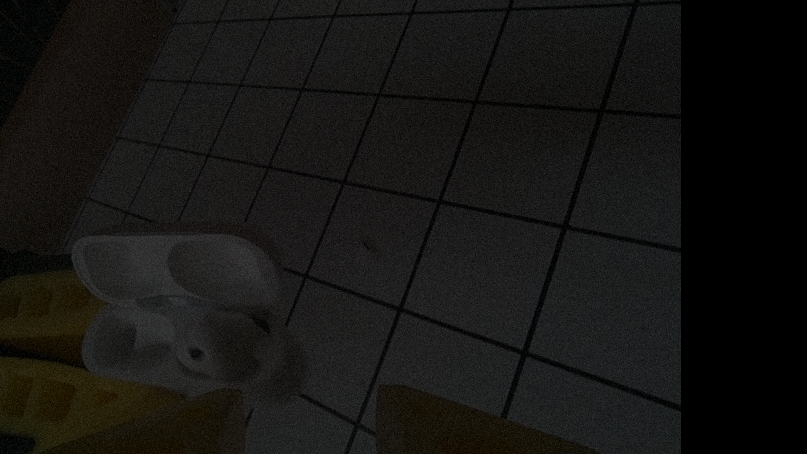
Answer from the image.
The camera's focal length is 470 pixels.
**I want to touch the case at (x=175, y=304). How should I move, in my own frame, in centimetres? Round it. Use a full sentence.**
My fingers reach the case at (x=175, y=304) once I move 3 cm left, 0 cm up and 3 cm forward.

